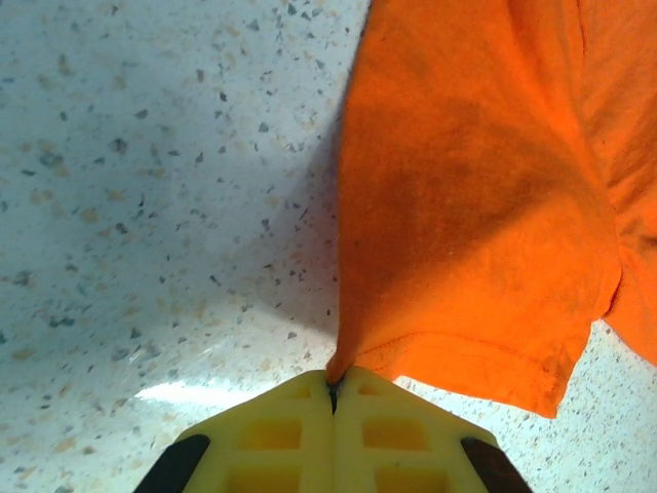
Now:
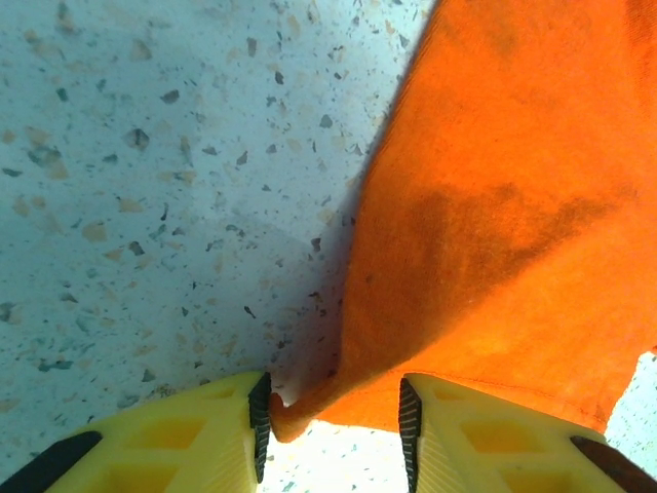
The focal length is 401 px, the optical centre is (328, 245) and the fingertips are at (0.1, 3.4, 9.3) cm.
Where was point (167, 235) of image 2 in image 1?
[145, 218]
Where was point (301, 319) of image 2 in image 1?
[259, 287]
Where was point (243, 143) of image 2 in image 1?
[199, 146]
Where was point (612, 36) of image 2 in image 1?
[507, 52]
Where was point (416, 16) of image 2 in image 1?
[327, 46]
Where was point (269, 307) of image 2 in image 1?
[230, 276]
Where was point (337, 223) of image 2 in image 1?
[281, 206]
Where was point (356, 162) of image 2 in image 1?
[292, 158]
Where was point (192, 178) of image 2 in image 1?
[161, 173]
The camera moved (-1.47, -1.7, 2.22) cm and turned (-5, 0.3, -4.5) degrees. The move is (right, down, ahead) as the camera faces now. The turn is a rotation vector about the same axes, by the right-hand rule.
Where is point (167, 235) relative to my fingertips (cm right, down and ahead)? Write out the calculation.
Match in image 1: (145, 218)
Lens distortion: small
Corrected for the turn = (145, 218) rotated by (5, -0.3, 4.5) degrees = (144, 168)
Parallax in y = 168 - 235 = -67 px
Pixels from centre = 168 - 245 = -77 px
Depth = (focal length * move down - pixels from centre * move ahead) / parallax = (401 * (-1.7) - (-77) * 2.22) / (-67) = (-681.7 - (-170.94)) / (-67) = -510.76 / (-67) = 7.6 cm
Right of the camera = (x - centre x) * depth / focal length = (167 - 328) * 7.6 / 401 = -3.1 cm
Down from the camera = (y - centre y) * depth / focal length = (235 - 245) * 7.6 / 401 = -0.2 cm
From the fingertips = (right, down, depth) - fingertips = (-3.1, -0.2, 7.6) - (0.1, 3.4, 9.3) = (-3.2, -3.6, -1.7) cm
If I closed now, would that point be between the fingertips? no
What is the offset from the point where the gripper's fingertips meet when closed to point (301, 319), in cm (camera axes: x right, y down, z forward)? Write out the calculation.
Match in image 1: (259, 287)
Lens distortion: small
Corrected for the turn = (259, 287) rotated by (5, -0.3, 4.5) degrees = (255, 246)
Parallax in y = 246 - 319 = -73 px
Pixels from centre = 246 - 245 = 1 px
Depth = (focal length * move down - pixels from centre * move ahead) / parallax = (401 * (-1.7) - 1 * 2.22) / (-73) = (-681.7 - 2.22) / (-73) = -683.92 / (-73) = 9.4 cm
Right of the camera = (x - centre x) * depth / focal length = (301 - 328) * 9.4 / 401 = -0.6 cm
Down from the camera = (y - centre y) * depth / focal length = (319 - 245) * 9.4 / 401 = 1.7 cm
From the fingertips = (right, down, depth) - fingertips = (-0.6, 1.7, 9.4) - (0.1, 3.4, 9.3) = (-0.7, -1.7, 0.1) cm
If I closed now, would that point be between the fingertips? maybe
